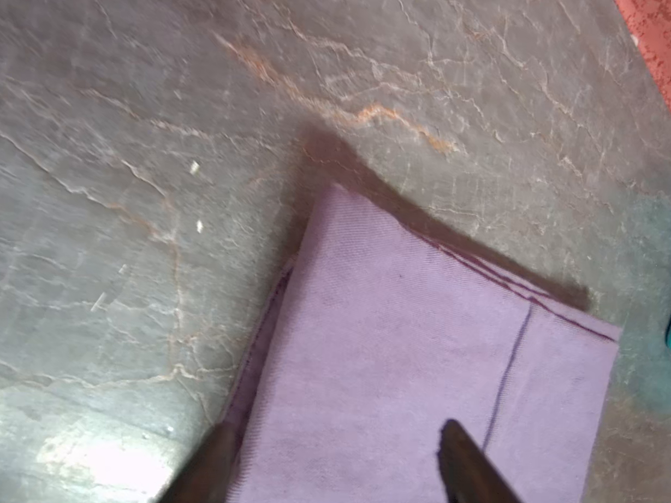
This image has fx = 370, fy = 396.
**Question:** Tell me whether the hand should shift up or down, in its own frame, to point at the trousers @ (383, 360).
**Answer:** down

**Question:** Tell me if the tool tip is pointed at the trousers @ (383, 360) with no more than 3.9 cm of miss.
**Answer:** no

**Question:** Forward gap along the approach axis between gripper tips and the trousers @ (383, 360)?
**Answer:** 0.103 m

